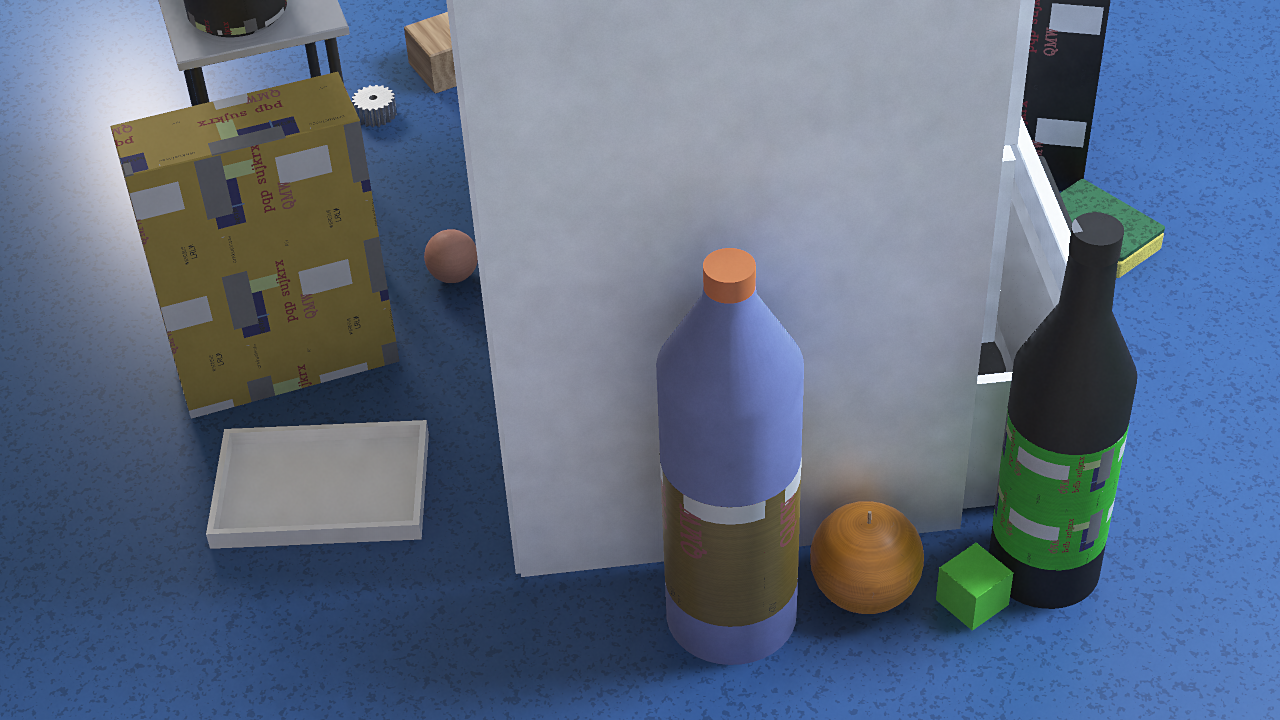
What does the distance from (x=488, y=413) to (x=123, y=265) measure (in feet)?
1.177

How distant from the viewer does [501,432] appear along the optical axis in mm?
1279

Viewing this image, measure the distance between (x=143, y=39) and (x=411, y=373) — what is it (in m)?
0.544

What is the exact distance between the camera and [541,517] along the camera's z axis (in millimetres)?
1334

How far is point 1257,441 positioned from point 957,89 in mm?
464

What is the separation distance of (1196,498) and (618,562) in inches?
16.17

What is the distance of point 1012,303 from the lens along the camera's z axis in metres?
1.476

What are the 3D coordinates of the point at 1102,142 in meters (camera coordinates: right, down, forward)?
(0.395, -0.186, 1.700)

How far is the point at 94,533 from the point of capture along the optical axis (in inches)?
55.78

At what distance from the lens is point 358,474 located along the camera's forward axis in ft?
4.741

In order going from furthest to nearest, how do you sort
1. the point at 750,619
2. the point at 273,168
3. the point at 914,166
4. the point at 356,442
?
the point at 356,442
the point at 273,168
the point at 750,619
the point at 914,166

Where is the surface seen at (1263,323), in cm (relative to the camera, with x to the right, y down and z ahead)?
(48.0, -2.8, 153.1)

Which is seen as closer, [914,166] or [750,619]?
[914,166]

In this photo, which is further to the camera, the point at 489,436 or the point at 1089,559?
the point at 489,436

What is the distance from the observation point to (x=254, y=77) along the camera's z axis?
181.3 cm

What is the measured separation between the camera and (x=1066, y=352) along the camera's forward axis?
119.8 cm

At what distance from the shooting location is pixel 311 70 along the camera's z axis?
1.667 meters

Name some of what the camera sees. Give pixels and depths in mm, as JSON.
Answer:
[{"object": "ball", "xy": [451, 256], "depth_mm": 1568}, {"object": "bottle", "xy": [730, 469], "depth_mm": 1182}]
